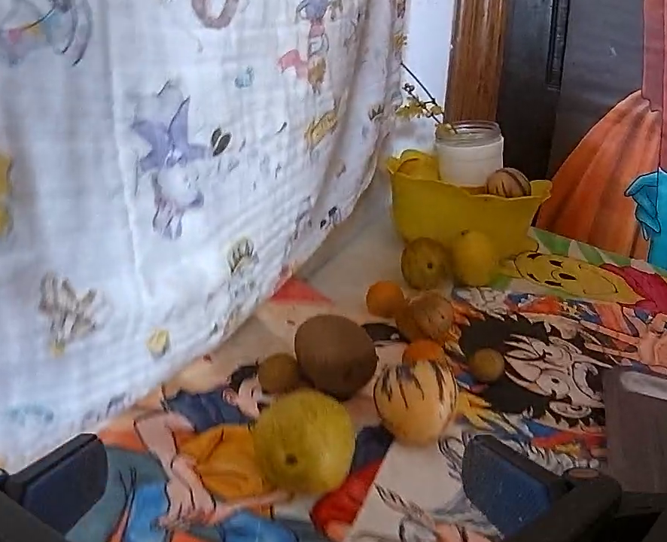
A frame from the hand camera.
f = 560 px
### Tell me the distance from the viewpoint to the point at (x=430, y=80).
76.4 centimetres

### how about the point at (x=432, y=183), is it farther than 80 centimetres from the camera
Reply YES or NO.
NO

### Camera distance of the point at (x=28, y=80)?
16.2 centimetres

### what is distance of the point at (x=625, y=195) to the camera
92.2 centimetres

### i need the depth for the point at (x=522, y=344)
47.5 centimetres

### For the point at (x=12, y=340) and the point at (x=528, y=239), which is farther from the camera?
the point at (x=528, y=239)

